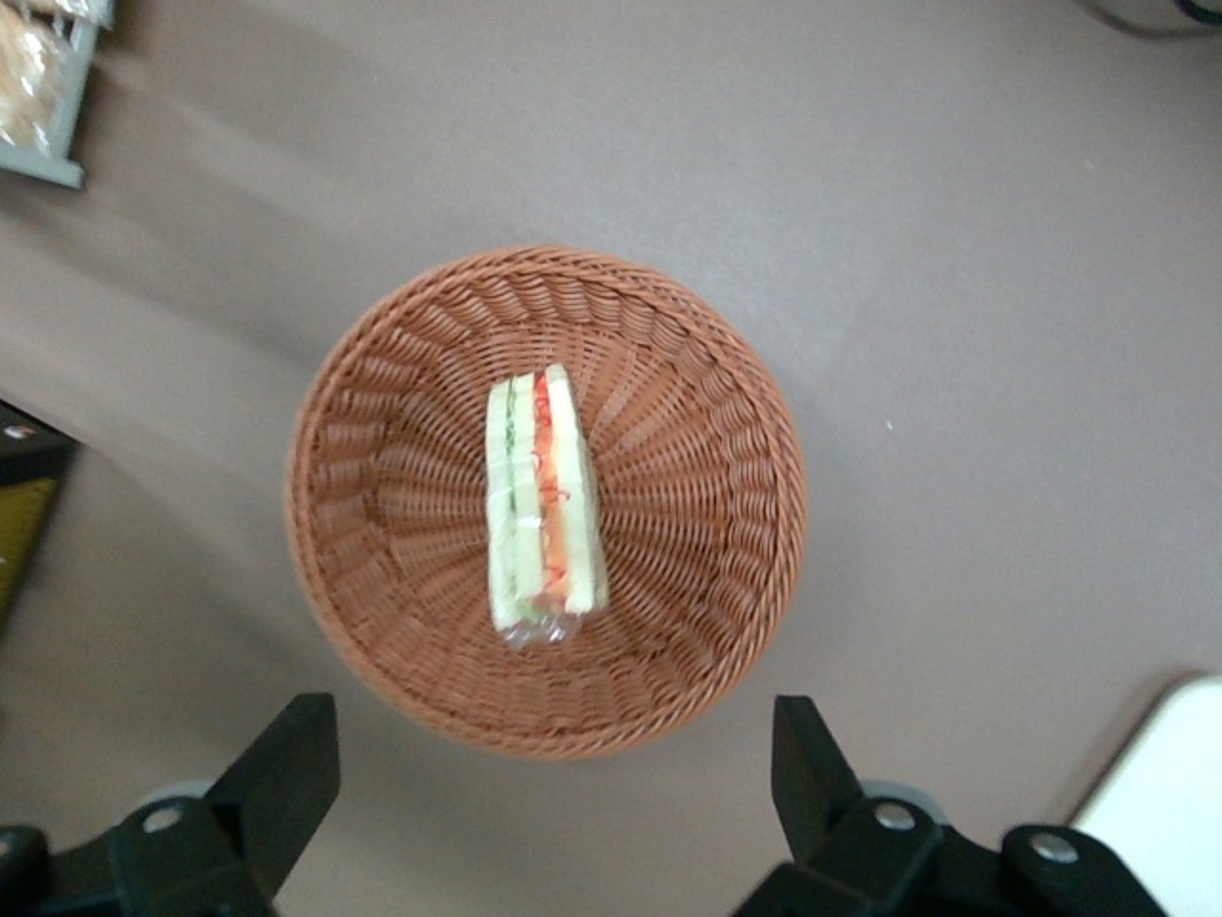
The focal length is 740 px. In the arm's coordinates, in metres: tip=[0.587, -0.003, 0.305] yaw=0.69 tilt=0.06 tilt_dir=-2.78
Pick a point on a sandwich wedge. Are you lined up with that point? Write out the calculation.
Sandwich wedge: pixel (539, 505)
Spot straight below the gripper: (618, 485)
Gap right in the picture ≈ -0.036 m
Gap up in the picture ≈ 0.004 m
Picture right, in the arm's axes = (cos(yaw), sin(yaw)) = (cos(0.69), sin(0.69)) = (0.771, 0.637)
Picture up, in the arm's axes = (-sin(yaw), cos(yaw)) = (-0.637, 0.771)
Move = gap right · picture right + gap up · picture up = -0.036 · (0.771, 0.637) + 0.004 · (-0.637, 0.771) = (-0.030, -0.020) m
Target = tip + move = (0.587, -0.003) + (-0.030, -0.020) = (0.557, -0.023) m
Distance to move = √((-0.030)² + (-0.020)²) = 0.036 m
Lined up (within 0.02 m)? 0.036 ≥ 0.02, so no
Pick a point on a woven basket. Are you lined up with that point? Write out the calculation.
Woven basket: pixel (382, 574)
Spot straight below the gripper: (618, 485)
Gap right in the picture ≈ -0.147 m
Gap up in the picture ≈ -0.056 m
Picture right, in the arm's axes = (cos(yaw), sin(yaw)) = (cos(0.69), sin(0.69)) = (0.771, 0.637)
Picture up, in the arm's axes = (-sin(yaw), cos(yaw)) = (-0.637, 0.771)
Move = gap right · picture right + gap up · picture up = -0.147 · (0.771, 0.637) + (-0.056) · (-0.637, 0.771) = (-0.078, -0.137) m
Target = tip + move = (0.587, -0.003) + (-0.078, -0.137) = (0.509, -0.140) m
Distance to move = √((-0.078)² + (-0.137)²) = 0.158 m
Lined up (within 0.02 m)? 0.158 ≥ 0.02, so no
